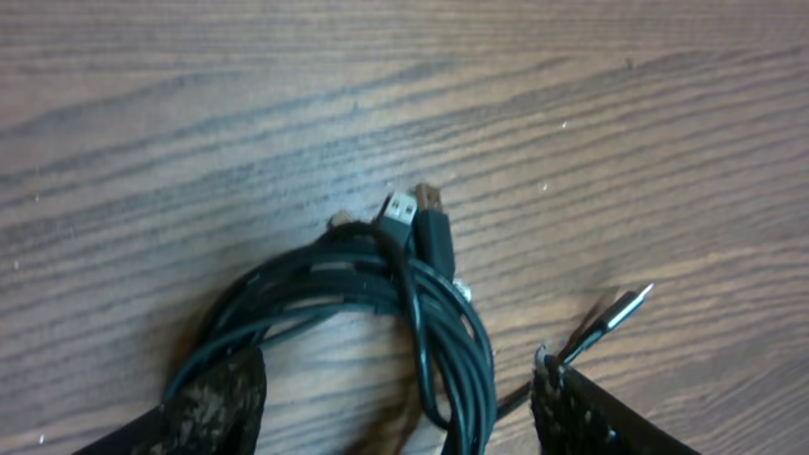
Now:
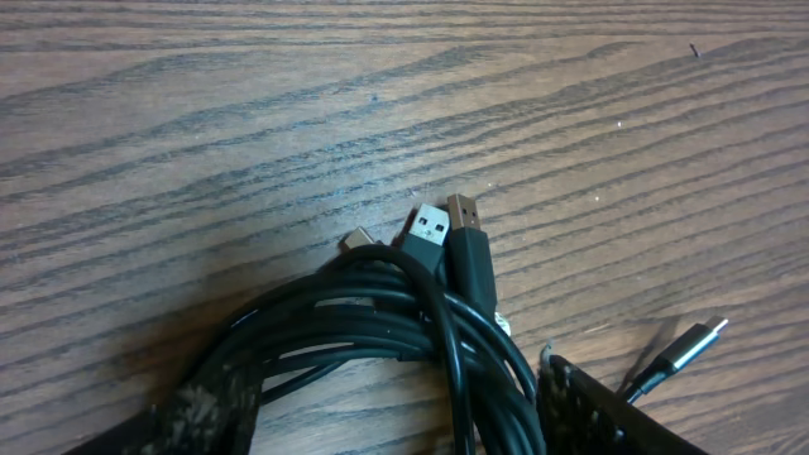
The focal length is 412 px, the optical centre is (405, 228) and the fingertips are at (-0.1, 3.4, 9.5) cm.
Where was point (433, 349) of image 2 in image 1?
[399, 300]
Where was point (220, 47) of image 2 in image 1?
[229, 66]
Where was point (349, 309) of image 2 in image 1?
[335, 270]
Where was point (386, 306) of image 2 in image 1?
[364, 269]
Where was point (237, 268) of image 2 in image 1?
[244, 243]
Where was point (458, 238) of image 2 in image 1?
[423, 219]
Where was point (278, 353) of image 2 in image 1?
[280, 308]
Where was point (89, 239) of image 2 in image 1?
[127, 220]
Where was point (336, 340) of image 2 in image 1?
[324, 296]
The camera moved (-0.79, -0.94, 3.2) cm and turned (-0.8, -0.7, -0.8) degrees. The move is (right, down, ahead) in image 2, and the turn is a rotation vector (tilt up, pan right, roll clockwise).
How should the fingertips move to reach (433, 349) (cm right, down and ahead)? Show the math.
Same point in image 1: (399, 300)
Lens distortion: small
Corrected for the turn = (399, 300) rotated by (0.8, 0.7, 0.8) degrees = (403, 294)
Shift in y = 294 - 349 = -55 px
Pixels from centre = 294 - 228 = 66 px
Depth = (focal length * move down - pixels from centre * move ahead) / shift = (412 * (-0.94) - 66 * 3.2) / (-55) = (-387.28 - 211.2) / (-55) = -598.48 / (-55) = 10.9 cm
Right of the camera = (x - centre x) * depth / focal length = (433 - 405) * 10.9 / 412 = 0.7 cm
Down from the camera = (y - centre y) * depth / focal length = (349 - 228) * 10.9 / 412 = 3.2 cm
Offset = (right, down, depth) - fingertips = (0.7, 3.2, 10.9) - (-0.1, 3.4, 9.5) = (0.8, -0.2, 1.4) cm
Between the fingers? maybe
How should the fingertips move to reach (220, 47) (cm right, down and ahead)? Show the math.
Same point in image 1: (229, 66)
Lens distortion: small
Corrected for the turn = (229, 66) rotated by (0.8, 0.7, 0.8) degrees = (236, 58)
Shift in x = 236 - 220 = 16 px
Pixels from centre = 236 - 405 = -169 px
Depth = (focal length * move right - pixels from centre * move ahead) / shift = (412 * (-0.79) - (-169) * 3.2) / 16 = (-325.48 - (-540.8)) / 16 = 215.32 / 16 = 13.5 cm
Right of the camera = (x - centre x) * depth / focal length = (220 - 405) * 13.5 / 412 = -6.1 cm
Down from the camera = (y - centre y) * depth / focal length = (47 - 228) * 13.5 / 412 = -5.9 cm
Offset = (right, down, depth) - fingertips = (-6.1, -5.9, 13.5) - (-0.1, 3.4, 9.5) = (-6.0, -9.3, 4.0) cm
Between the fingers? no
